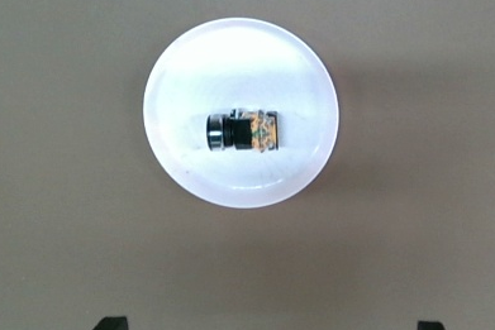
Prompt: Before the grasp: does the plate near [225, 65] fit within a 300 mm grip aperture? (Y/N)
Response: Y

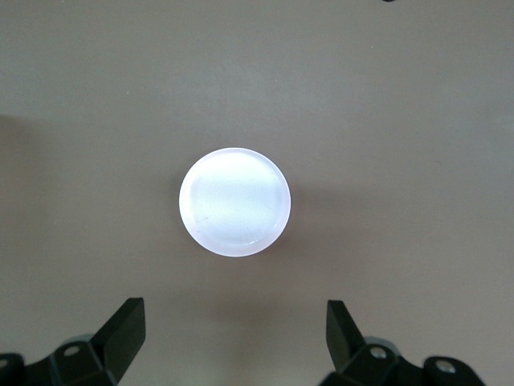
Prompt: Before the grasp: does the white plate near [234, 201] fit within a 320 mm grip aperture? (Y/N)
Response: Y

